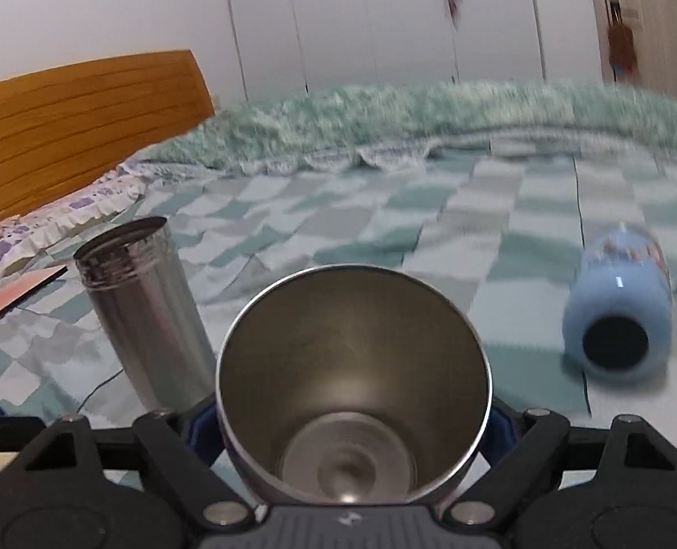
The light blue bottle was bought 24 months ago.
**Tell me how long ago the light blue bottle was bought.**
The light blue bottle was bought 24 months ago.

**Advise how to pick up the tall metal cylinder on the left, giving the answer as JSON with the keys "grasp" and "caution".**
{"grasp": "close the jaws around the middle of its smooth sides", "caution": "grip firmly, as the polished metal may slip, and keep it level in case something is inside"}

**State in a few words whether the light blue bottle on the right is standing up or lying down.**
Lying on its side

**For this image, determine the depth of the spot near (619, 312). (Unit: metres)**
around 0.216 m

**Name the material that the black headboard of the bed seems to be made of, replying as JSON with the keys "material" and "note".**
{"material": "wood", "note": "The headboard is not black; it is orange-brown."}

